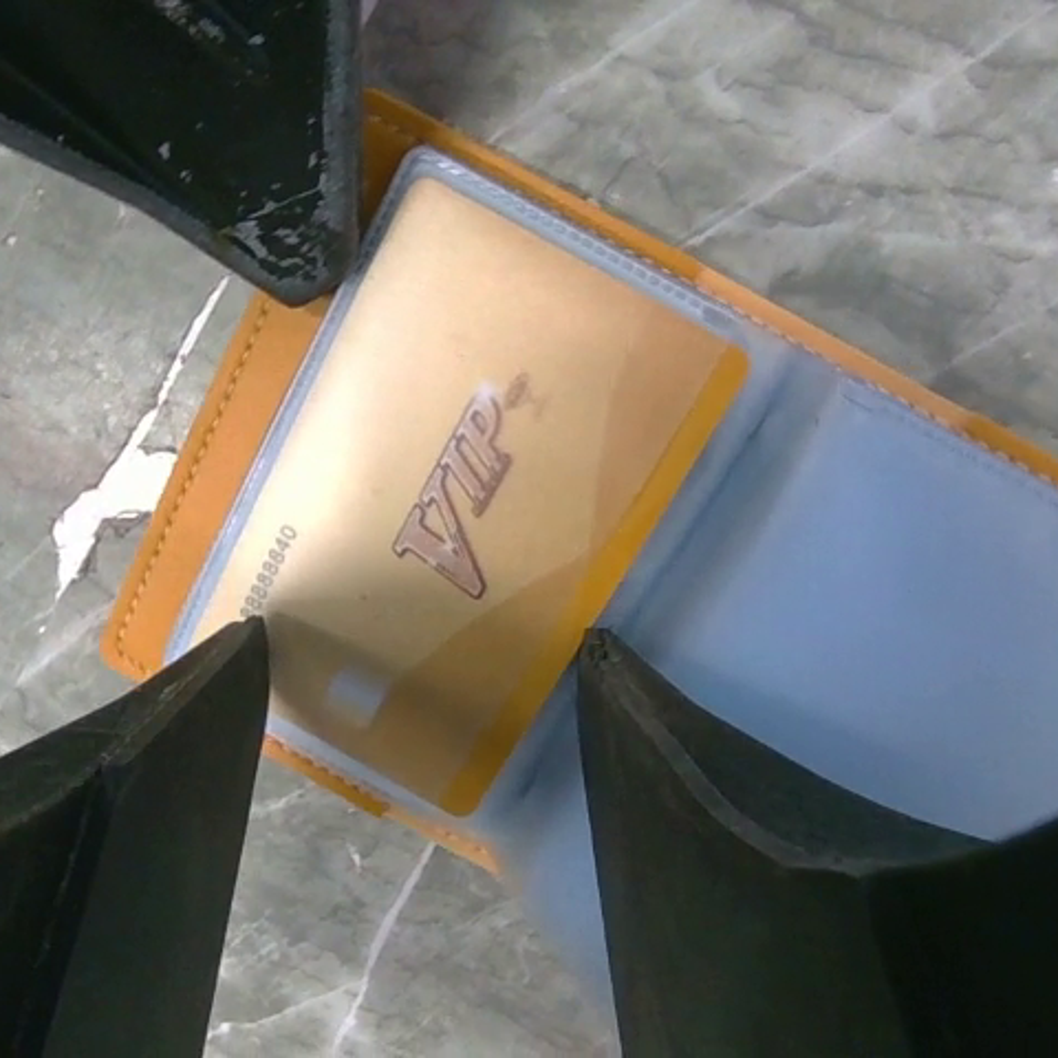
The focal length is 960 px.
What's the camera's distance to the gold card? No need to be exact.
138 mm

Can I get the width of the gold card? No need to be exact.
55 mm

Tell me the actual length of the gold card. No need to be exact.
85 mm

